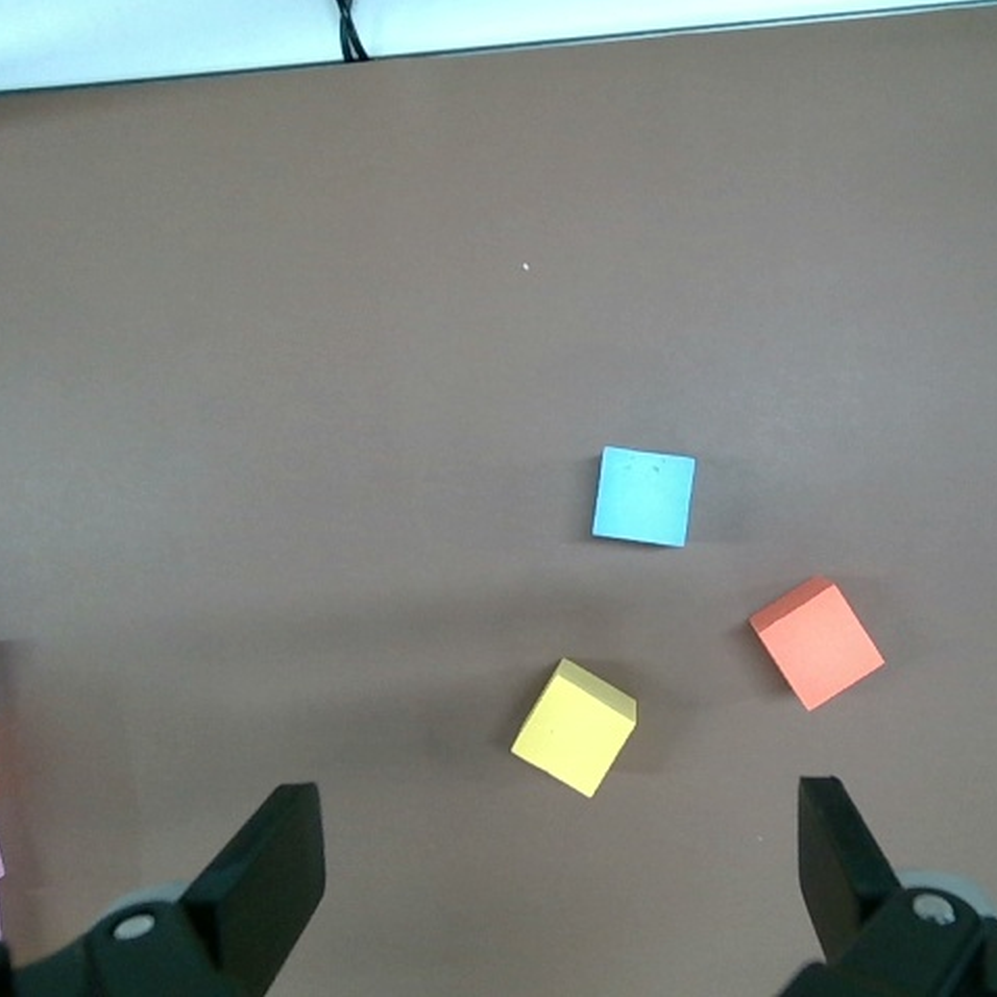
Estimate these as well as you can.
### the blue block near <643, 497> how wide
The span of the blue block near <643, 497> from edge to edge is 5.9 centimetres.

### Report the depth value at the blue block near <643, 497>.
Seen from the camera, the blue block near <643, 497> lies at a depth of 53.2 centimetres.

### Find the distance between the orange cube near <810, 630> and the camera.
Judging by eye, the orange cube near <810, 630> is 53.7 centimetres from the camera.

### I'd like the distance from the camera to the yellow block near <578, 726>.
The estimated depth of the yellow block near <578, 726> from the camera is 53.2 centimetres.

